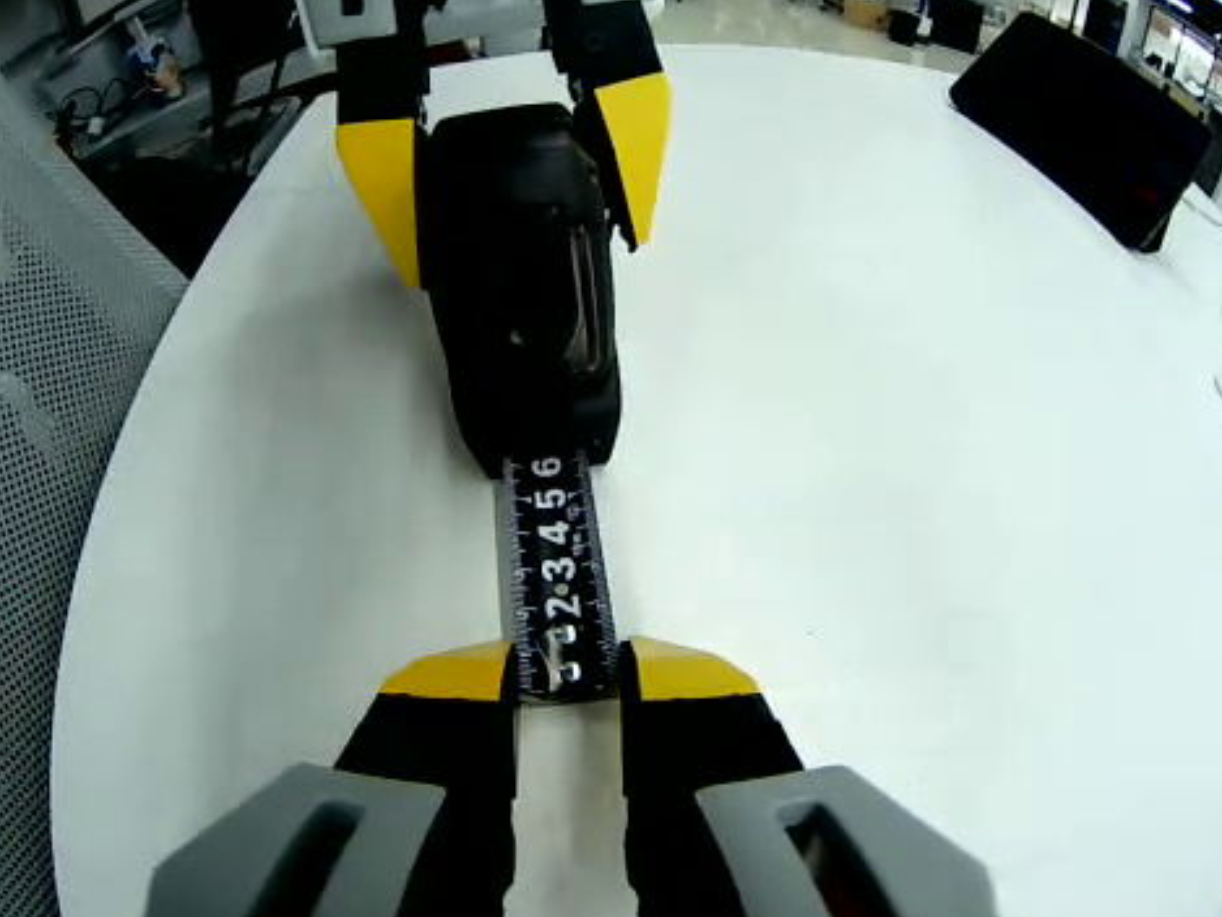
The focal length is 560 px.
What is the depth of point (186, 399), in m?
0.19
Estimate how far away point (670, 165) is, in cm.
27.0
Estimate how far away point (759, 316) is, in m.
0.19
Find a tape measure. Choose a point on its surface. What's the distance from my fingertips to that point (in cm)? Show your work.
Where the fingertips would meet: at (569, 639), depth: about 12.5 cm
Tape measure: at (551, 537), depth: about 13.4 cm
Ahead = object depth - fingertip depth = 13.4 - 12.5 = 0.9 cm
Right of the fingertips: about -0.4 cm
Down from the fingertips: about -2.4 cm
Total distance = sqrt(ahead^2 + right^2 + down^2) = sqrt(0.9^2 + (-0.4)^2 + (-2.4)^2) = 2.6 cm
